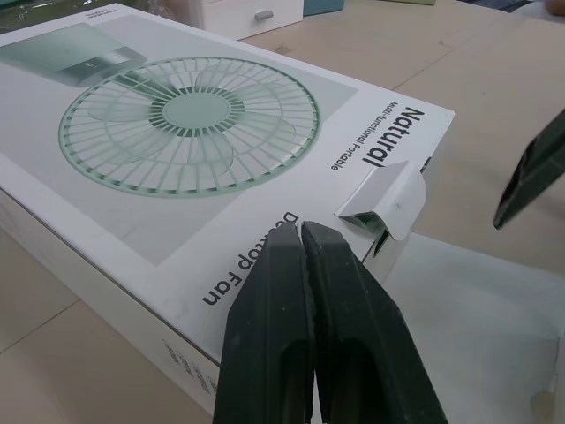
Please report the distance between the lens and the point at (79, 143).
5.3 in
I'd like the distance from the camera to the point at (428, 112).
6.4 in
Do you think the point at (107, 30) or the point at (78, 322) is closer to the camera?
The point at (78, 322)
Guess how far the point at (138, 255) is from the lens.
4.0 in
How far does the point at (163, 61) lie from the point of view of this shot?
7.1 in
